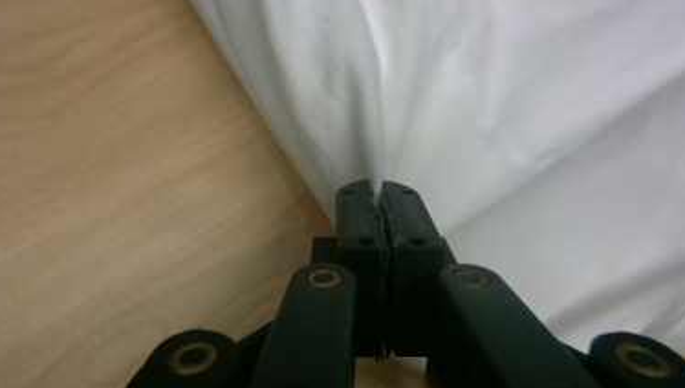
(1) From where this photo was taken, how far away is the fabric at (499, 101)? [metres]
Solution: Maybe 0.164 metres.
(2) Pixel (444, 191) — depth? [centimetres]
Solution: Maybe 14.5 centimetres.
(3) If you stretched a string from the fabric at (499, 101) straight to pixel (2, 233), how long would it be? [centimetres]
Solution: Close to 19.1 centimetres.
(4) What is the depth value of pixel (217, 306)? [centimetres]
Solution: Approximately 13.1 centimetres.
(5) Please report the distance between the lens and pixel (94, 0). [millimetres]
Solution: The depth is 182 millimetres.
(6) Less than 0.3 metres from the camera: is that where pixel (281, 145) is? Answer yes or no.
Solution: Yes.
